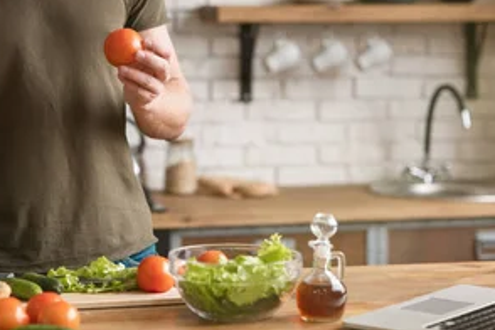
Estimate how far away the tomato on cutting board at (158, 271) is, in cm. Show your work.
Opposite edges: (156, 254), (156, 293)
Real span ≈ 6.7 cm
Apparent span = 293 − 254 = 39 px
Focal length ≈ 1240 px
Depth = focal length × real span / apparent span = 1240 × 6.7 / 39 = 213.0 cm
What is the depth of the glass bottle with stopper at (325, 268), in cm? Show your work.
Opposite edges: (321, 212), (321, 322)
Real span ≈ 17.6 cm
Apparent span = 322 − 212 = 110 px
Depth = focal length × real span / apparent span = 1240 × 17.6 / 110 = 198.4 cm
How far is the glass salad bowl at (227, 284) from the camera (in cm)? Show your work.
Opposite edges: (175, 282), (302, 267)
Real span ≈ 20.3 cm
Apparent span = √((302 − 175)² + (282 − 267)²) = 128 px
Depth = focal length × real span / apparent span = 1240 × 20.3 / 128 = 196.7 cm
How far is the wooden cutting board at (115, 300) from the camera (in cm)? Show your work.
Opposite edges: (69, 302), (181, 296)
Real span ≈ 19.1 cm
Apparent span = √((181 − 69)² + (302 − 296)²) = 112 px
Depth = focal length × real span / apparent span = 1240 × 19.1 / 112 = 211.5 cm
